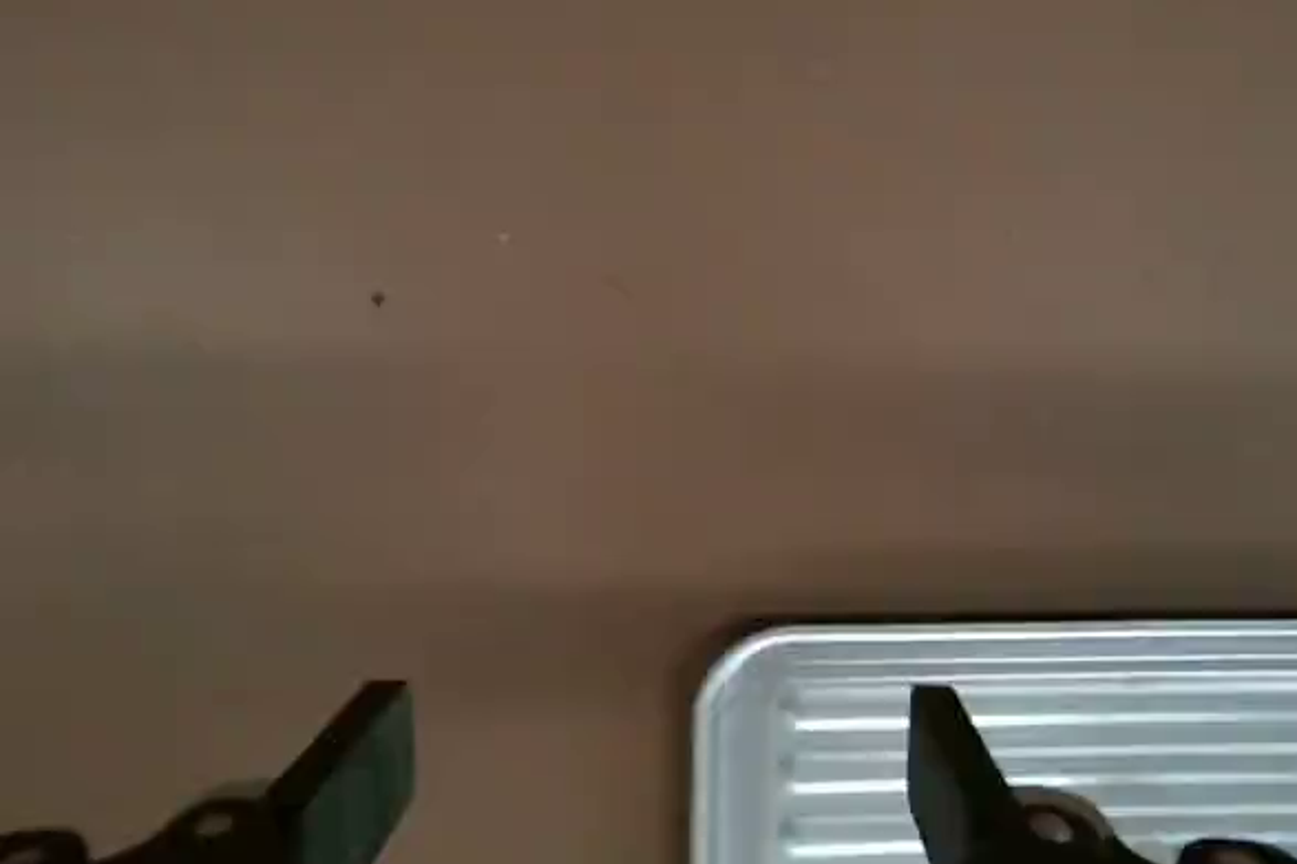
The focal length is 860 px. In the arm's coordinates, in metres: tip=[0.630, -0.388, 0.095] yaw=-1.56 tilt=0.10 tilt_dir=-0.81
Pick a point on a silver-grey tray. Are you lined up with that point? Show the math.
Silver-grey tray: at (1249, 728)
Going straight down, the gripper lands at: (664, 572)
Error right in the picture ≈ 0.180 m
Error up in the picture ≈ -0.054 m
Picture right, in the arm's axes = (cos(yaw), sin(yaw)) = (cos(-1.56), sin(-1.56)) = (0.011, -1.000)
Picture up, in the arm's axes = (-sin(yaw), cos(yaw)) = (1.000, 0.011)
Move = error right × picture right + error up × picture up = 0.180 × (0.011, -1.000) + (-0.054) × (1.000, 0.011) = (-0.052, -0.181) m
Goal = tip + move = (0.630, -0.388) + (-0.052, -0.181) = (0.578, -0.569) m
Distance to move = √((-0.052)² + (-0.181)²) = 0.188 m
Lined up (within 0.02 m)? 0.188 ≥ 0.02, so no
